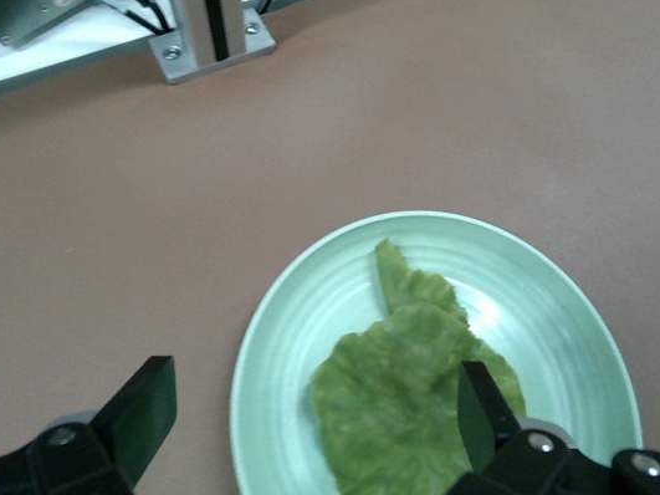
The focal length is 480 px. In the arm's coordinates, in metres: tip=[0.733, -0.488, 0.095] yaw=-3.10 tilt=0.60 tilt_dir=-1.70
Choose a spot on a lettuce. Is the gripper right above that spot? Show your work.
Lettuce: pixel (407, 397)
Spot straight below the gripper: (310, 408)
Offset right in the picture ≈ 0.047 m
Offset up in the picture ≈ 0.005 m
Picture right, in the arm's axes = (cos(yaw), sin(yaw)) = (cos(-3.10), sin(-3.10)) = (-0.999, -0.042)
Picture up, in the arm's axes = (-sin(yaw), cos(yaw)) = (0.042, -0.999)
Move = offset right · picture right + offset up · picture up = 0.047 · (-0.999, -0.042) + 0.005 · (0.042, -0.999) = (-0.047, -0.007) m
Goal = tip + move = (0.733, -0.488) + (-0.047, -0.007) = (0.686, -0.495) m
Length of the move = √((-0.047)² + (-0.007)²) = 0.048 m
Lined up (within 0.02 m)? 0.048 ≥ 0.02, so no
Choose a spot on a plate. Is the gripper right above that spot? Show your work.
Plate: pixel (556, 321)
Spot straight below the gripper: (310, 408)
Offset right in the picture ≈ 0.134 m
Offset up in the picture ≈ 0.042 m
Picture right, in the arm's axes = (cos(yaw), sin(yaw)) = (cos(-3.10), sin(-3.10)) = (-0.999, -0.042)
Picture up, in the arm's axes = (-sin(yaw), cos(yaw)) = (0.042, -0.999)
Move = offset right · picture right + offset up · picture up = 0.134 · (-0.999, -0.042) + 0.042 · (0.042, -0.999) = (-0.132, -0.048) m
Goal = tip + move = (0.733, -0.488) + (-0.132, -0.048) = (0.601, -0.536) m
Length of the move = √((-0.132)² + (-0.048)²) = 0.140 m
Lined up (within 0.02 m)? 0.140 ≥ 0.02, so no
